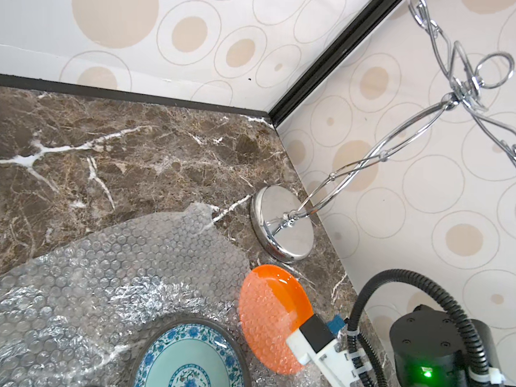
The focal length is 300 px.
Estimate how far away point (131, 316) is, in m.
0.334
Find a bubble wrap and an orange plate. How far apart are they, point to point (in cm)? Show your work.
Bubble wrap: at (60, 324), depth ≈ 28.8 cm
Orange plate: at (275, 309), depth ≈ 45.6 cm
Offset across the image ≈ 22.0 cm
Depth offset = 45.6 - 28.8 = 16.8 cm
Straight-line distance = √(offset across the image² + depth offset²) = √(22.0² + 16.8²) = 27.7 cm
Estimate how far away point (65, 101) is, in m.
0.389
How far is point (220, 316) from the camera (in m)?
0.406
